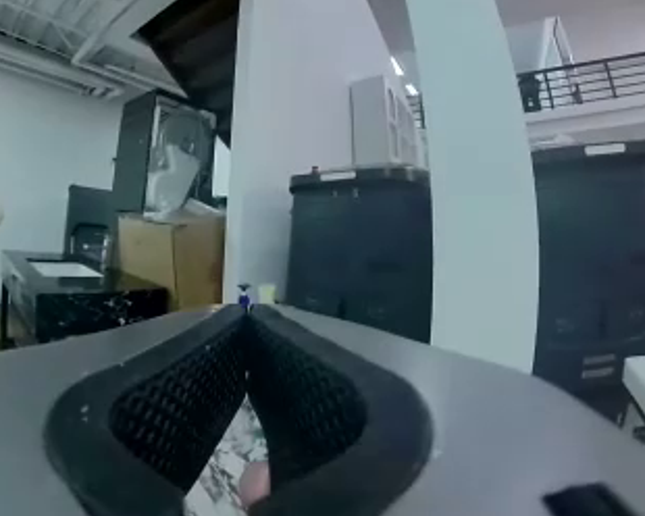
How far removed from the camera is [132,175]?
1.803m

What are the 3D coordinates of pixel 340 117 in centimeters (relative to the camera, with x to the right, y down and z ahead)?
(15.1, -94.5, 203.9)

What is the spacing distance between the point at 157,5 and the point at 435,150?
224.8 centimetres

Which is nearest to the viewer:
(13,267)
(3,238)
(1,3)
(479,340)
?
(479,340)

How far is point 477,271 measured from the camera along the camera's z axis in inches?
26.30

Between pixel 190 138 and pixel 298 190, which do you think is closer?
pixel 298 190

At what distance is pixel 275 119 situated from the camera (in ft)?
4.604

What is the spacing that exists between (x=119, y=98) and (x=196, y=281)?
3407 millimetres

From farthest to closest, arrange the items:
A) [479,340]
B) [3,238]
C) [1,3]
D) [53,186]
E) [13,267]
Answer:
[53,186] → [3,238] → [1,3] → [13,267] → [479,340]

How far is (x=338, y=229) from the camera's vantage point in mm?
1162

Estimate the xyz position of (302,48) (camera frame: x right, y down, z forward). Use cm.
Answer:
(-7.2, -121.1, 158.2)

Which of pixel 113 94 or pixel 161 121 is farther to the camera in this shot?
pixel 113 94

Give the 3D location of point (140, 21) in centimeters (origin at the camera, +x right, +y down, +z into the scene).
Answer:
(-138.7, -178.4, 169.5)

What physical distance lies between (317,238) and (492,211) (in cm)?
67.3

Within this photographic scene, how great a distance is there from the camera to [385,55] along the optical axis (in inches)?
124.75

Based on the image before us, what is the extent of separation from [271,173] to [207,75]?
1721 millimetres

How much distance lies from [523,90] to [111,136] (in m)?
6.767

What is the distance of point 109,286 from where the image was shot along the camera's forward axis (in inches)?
41.88

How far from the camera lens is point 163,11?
171.6 centimetres

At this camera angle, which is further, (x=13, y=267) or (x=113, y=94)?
(x=113, y=94)

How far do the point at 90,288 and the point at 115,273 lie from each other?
0.381 m

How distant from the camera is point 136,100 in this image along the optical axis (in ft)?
5.887

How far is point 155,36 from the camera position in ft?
6.444
